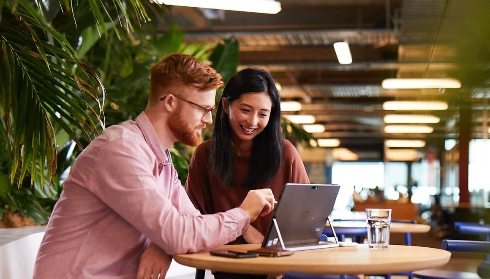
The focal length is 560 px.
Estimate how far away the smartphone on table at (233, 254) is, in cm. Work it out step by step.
Opposite edges: (209, 252), (257, 256)
Physical size ≈ 12.5 cm
Apparent size = √((257 − 209)² + (256 − 252)²) = 48 px
Distance = focal length × physical size ÷ apparent size = 560 × 12.5 ÷ 48 = 145.8 cm
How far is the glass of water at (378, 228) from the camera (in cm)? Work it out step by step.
Opposite edges: (378, 208), (378, 249)
Physical size ≈ 12.8 cm
Apparent size = 249 − 208 = 41 px
Distance = focal length × physical size ÷ apparent size = 560 × 12.8 ÷ 41 = 174.8 cm
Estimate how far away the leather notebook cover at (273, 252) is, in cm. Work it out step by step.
Opposite edges: (247, 250), (293, 254)
Physical size ≈ 12.2 cm
Apparent size = √((293 − 247)² + (254 − 250)²) = 46 px
Distance = focal length × physical size ÷ apparent size = 560 × 12.2 ÷ 46 = 148.5 cm
